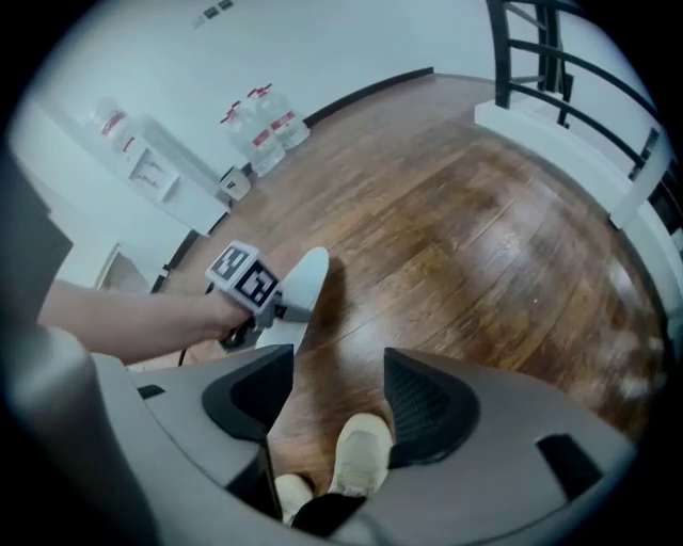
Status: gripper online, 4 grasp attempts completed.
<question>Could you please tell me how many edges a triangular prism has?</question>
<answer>Nine edges</answer>
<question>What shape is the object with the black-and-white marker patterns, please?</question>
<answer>A cube</answer>
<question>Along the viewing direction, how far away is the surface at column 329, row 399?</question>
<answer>Looks like 31.3 cm.</answer>
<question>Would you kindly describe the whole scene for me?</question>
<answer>The view looks down at a glossy brown wooden floor in a room with white walls, with black railings on a white ledge at the right. On the left are a white water dispenser and some large clear bottles with red caps, and an arm reaches in holding a device with a black-and-white marker cube. Open gripper jaws and a person's pale shoes are visible at the bottom.</answer>
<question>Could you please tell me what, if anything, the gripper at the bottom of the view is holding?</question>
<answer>The gripper's jaws are open and don't appear to be holding anything.</answer>
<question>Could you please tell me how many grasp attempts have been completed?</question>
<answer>4 grasp attempts have been completed.</answer>
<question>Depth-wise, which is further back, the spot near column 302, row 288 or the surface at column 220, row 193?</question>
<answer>I think the surface at column 220, row 193.</answer>
